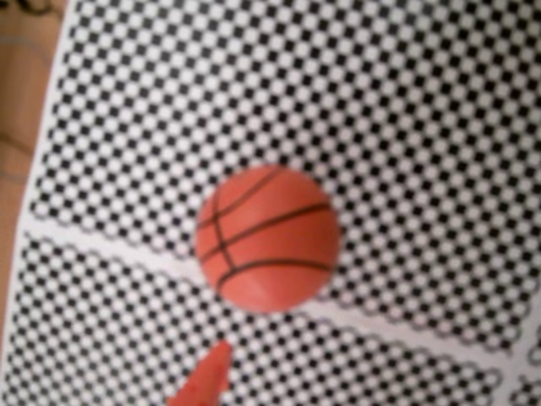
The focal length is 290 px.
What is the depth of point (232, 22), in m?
0.140
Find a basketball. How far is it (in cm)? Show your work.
Position in the image: (270, 238)
Edge pixels: (235, 175), (299, 303)
Size in the image = √((299 − 235)² + (303 − 175)²) = 143 px
True size ≈ 5.0 cm
Depth = focal length × true size / size in the image = 290 × 5.0 / 143 = 10.1 cm
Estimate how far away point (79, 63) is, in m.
0.143
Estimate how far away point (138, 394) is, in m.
0.165
